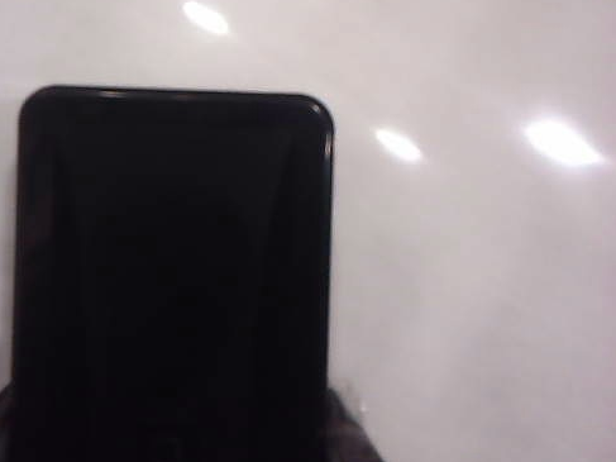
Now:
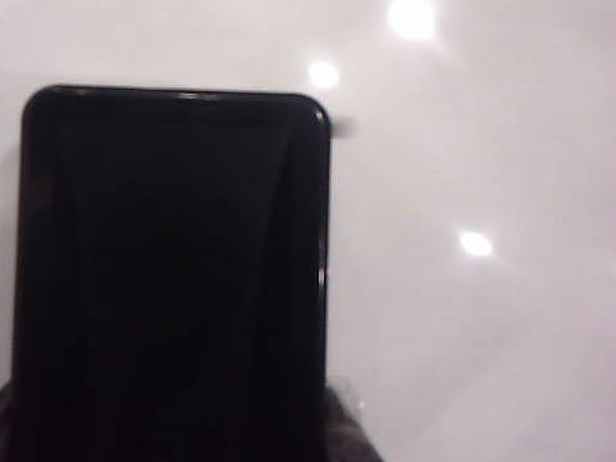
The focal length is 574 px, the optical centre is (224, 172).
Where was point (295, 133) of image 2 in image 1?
moved
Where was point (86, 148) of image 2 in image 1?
moved
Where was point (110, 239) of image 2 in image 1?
moved
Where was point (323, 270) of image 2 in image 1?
moved
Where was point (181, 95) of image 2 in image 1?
moved
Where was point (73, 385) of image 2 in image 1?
moved
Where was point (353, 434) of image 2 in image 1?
on the gripper
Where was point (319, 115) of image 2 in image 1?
moved
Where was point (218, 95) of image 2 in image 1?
moved
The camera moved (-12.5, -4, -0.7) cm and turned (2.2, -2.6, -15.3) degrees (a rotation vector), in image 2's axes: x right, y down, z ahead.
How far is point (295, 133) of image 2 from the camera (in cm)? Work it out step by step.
Same point in image 1: it moved, so can't triangulate
Depth: about 10.0 cm
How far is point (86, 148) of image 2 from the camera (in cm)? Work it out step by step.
Same point in image 1: it moved, so can't triangulate
Depth: about 9.7 cm
